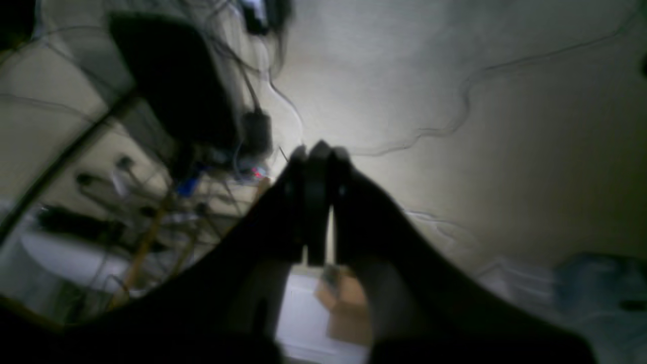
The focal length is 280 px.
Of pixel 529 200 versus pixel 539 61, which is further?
pixel 529 200

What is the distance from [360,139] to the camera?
0.24 m

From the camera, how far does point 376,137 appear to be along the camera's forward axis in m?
0.24

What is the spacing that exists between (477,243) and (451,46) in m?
0.23

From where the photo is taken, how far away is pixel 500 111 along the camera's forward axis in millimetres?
202

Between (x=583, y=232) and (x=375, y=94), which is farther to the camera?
(x=583, y=232)

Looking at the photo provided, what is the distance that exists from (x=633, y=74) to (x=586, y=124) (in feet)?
0.12

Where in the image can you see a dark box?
[171, 76]

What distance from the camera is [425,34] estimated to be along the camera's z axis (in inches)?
6.94

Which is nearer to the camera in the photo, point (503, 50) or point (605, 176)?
point (503, 50)

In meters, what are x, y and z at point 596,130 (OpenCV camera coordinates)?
(0.197, -0.038, 0.198)

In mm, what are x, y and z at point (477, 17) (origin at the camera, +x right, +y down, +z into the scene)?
(92, -98, 164)

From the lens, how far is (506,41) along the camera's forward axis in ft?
0.56

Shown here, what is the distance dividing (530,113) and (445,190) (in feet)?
0.31

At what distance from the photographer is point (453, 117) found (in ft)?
0.70

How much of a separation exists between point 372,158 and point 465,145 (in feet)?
0.26

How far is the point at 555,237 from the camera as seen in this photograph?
28.3cm

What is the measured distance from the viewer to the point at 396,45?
185 millimetres
